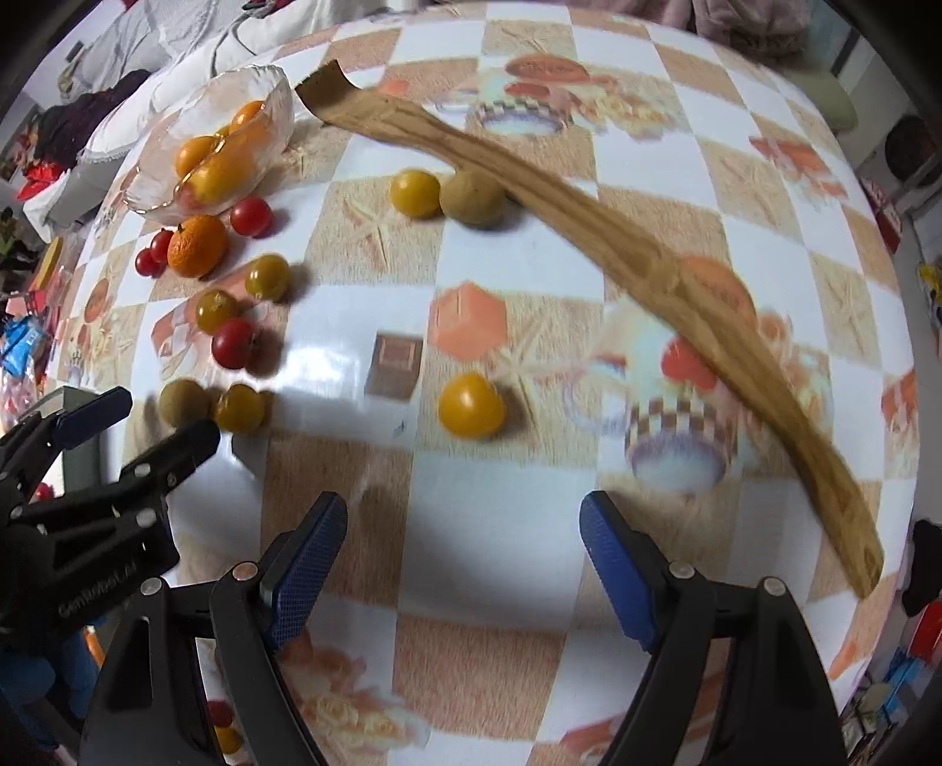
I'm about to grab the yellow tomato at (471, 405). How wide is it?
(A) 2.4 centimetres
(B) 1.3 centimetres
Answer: A
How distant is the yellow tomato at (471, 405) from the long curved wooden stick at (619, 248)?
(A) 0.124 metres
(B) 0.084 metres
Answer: B
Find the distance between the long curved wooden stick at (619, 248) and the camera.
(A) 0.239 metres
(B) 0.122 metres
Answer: B
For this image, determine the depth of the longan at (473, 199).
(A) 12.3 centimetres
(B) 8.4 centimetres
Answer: A
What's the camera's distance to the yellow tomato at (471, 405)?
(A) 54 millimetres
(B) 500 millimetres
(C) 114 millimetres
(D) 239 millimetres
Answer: C
